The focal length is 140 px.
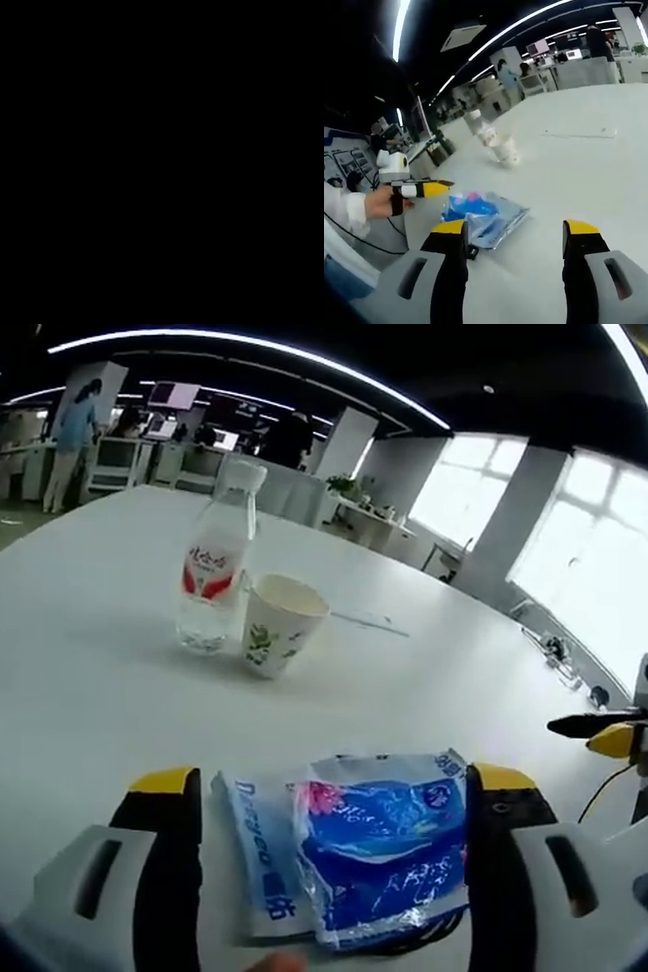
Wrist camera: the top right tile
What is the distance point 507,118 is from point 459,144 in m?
1.534

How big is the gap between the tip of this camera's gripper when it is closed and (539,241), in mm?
109

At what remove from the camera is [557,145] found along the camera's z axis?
1.178 ft

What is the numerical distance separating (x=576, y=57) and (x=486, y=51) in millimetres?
3085

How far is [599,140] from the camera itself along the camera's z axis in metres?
0.271

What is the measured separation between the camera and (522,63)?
2.239 m

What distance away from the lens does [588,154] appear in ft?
0.869

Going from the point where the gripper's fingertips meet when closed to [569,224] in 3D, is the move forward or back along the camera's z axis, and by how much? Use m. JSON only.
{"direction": "back", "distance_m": 0.043}

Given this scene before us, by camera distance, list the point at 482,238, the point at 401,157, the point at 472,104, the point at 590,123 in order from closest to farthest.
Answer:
the point at 482,238, the point at 401,157, the point at 590,123, the point at 472,104

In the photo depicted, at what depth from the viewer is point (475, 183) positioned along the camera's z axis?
0.434 metres

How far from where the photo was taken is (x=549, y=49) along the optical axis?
2326mm

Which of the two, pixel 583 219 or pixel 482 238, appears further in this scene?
pixel 482 238

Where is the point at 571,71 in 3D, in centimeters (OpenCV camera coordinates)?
(63.4, -71.6, 79.3)

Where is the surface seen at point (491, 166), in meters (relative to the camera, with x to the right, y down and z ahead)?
(0.016, 0.014, 0.466)

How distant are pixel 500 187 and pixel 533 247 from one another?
0.187m

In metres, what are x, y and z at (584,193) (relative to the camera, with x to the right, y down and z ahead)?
(0.169, 0.059, 0.204)

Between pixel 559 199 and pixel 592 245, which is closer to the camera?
pixel 592 245

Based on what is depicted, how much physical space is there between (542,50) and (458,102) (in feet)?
11.243

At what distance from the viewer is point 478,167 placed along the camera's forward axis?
51.0 cm

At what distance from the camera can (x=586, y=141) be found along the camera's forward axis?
0.299 meters

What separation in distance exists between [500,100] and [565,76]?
3942 mm

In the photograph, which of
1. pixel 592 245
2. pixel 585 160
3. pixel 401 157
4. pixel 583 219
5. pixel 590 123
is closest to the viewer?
pixel 592 245

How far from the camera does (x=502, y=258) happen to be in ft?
0.654

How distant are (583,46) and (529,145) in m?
3.318

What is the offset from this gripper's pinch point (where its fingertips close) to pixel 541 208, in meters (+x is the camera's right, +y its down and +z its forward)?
(0.065, 0.036, 0.112)

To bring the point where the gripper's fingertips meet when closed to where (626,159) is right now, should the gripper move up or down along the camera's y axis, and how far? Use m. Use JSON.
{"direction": "up", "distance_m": 0.054}

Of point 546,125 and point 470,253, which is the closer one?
point 470,253
